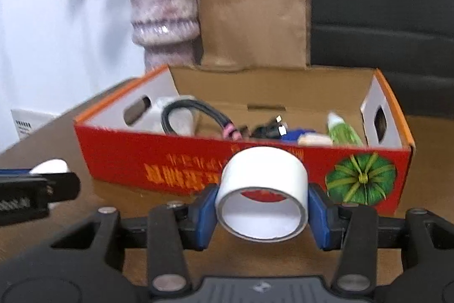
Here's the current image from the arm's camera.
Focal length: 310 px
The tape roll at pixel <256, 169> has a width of 37 millimeters.
